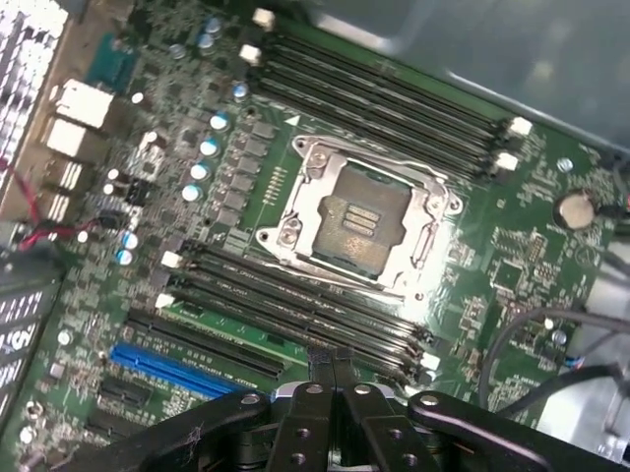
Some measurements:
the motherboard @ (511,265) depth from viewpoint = 0.22 m.
